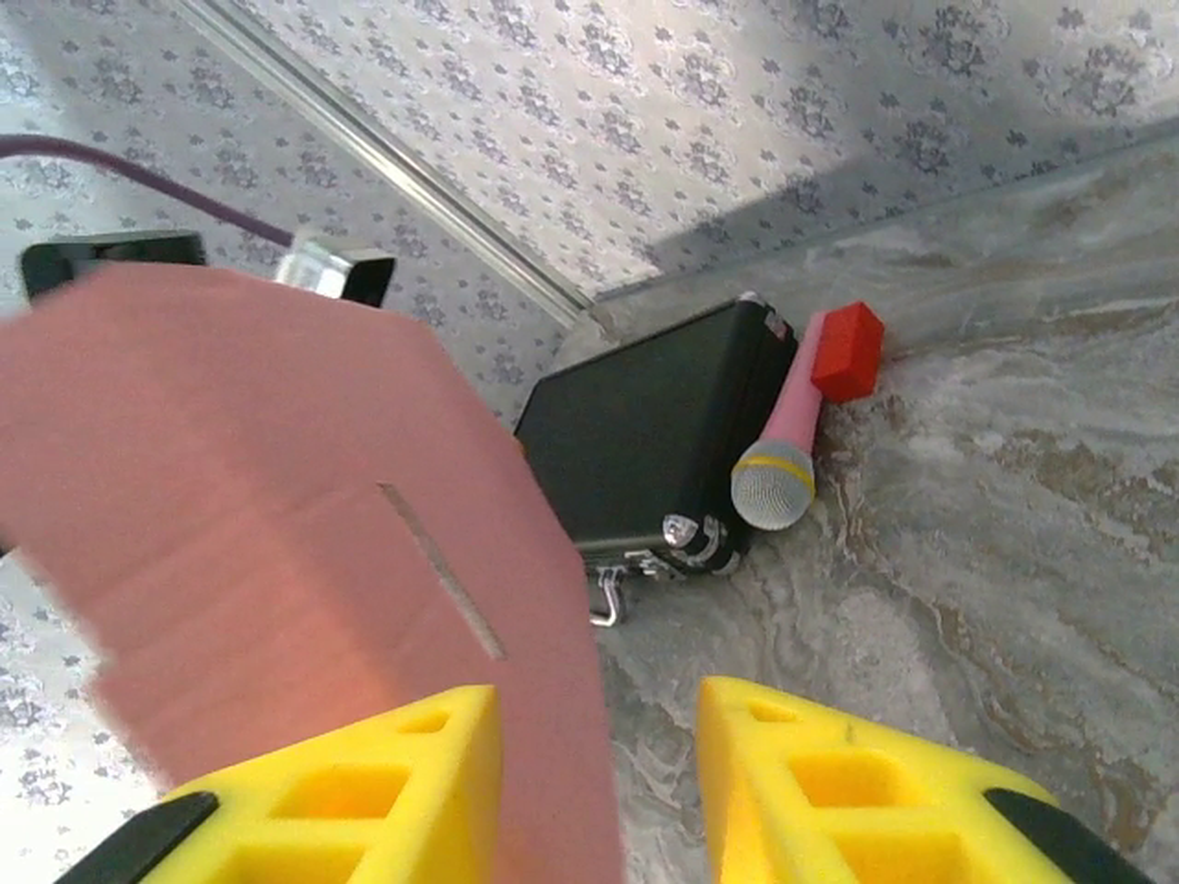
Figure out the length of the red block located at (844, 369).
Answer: around 6.9 centimeters
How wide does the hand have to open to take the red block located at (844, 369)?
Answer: around 3.9 centimeters
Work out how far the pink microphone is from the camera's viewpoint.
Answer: around 43.5 centimeters
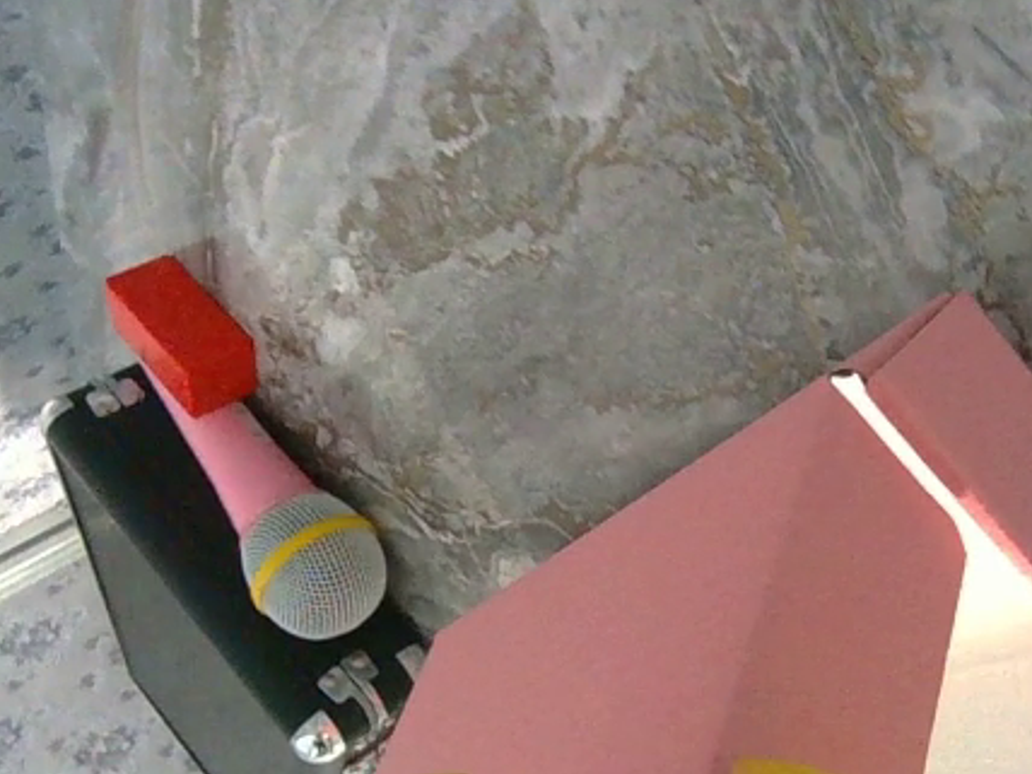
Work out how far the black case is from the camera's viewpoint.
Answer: around 36.1 centimeters
